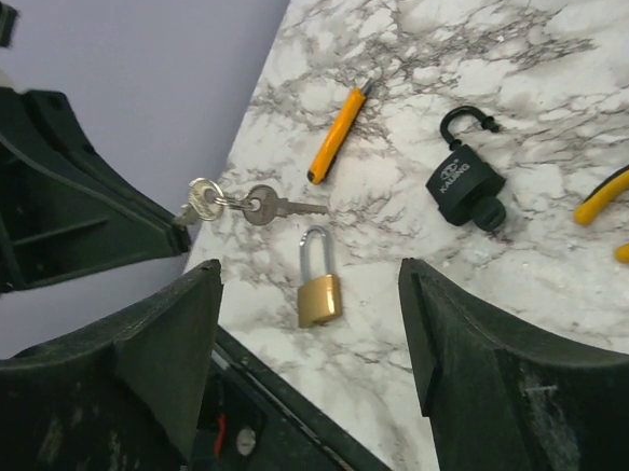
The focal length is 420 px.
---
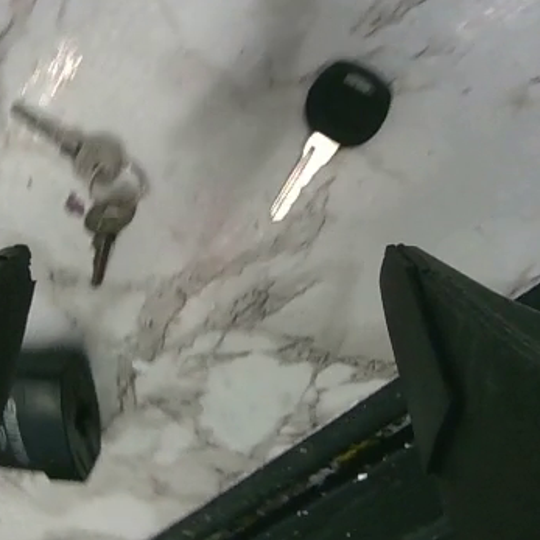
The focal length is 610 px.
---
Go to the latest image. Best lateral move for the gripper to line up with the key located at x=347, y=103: right.
